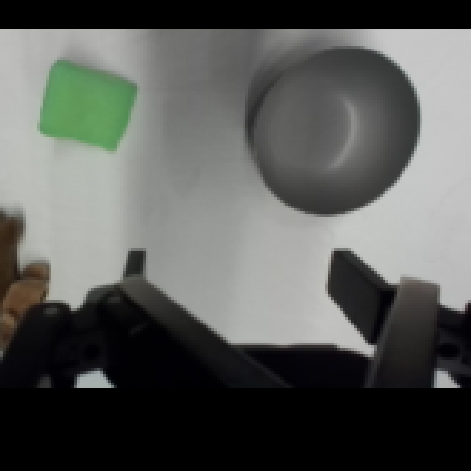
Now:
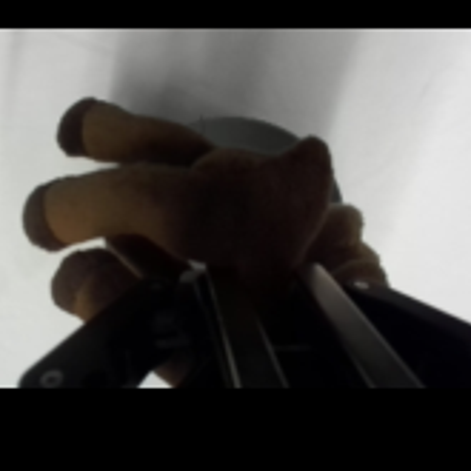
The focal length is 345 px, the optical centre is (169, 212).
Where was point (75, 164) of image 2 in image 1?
[208, 110]
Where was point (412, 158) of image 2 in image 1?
[455, 60]
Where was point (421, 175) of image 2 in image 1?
[463, 72]
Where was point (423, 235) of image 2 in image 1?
out of view
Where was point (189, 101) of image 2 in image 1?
[284, 49]
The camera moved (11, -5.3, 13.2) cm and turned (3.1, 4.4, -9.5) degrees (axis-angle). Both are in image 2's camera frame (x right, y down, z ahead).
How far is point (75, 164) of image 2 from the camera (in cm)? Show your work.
Match in image 1: (208, 110)
Lens distortion: small
Corrected for the turn = (208, 110) rotated by (-3.1, -4.4, 9.5) degrees = (196, 136)
Shift in x = 196 - 75 = 121 px
Pixels from centre = 196 - 169 = 27 px
Depth = (focal length * move right - pixels from centre * move ahead) / shift = (345 * 11 - 27 * 13.2) / 121 = (3795 - 356.4) / 121 = 3438.6 / 121 = 28.4 cm
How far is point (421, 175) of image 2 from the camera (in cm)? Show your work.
Match in image 1: (463, 72)
Lens distortion: small
Corrected for the turn = (463, 72) rotated by (-3.1, -4.4, 9.5) degrees = (432, 145)
Shift in y = 145 - 175 = -30 px
Pixels from centre = 145 - 212 = -67 px
Depth = (focal length * move down - pixels from centre * move ahead) / shift = (345 * (-5.3) - (-67) * 13.2) / (-30) = (-1828.5 - (-884.4)) / (-30) = -944.1 / (-30) = 31.5 cm
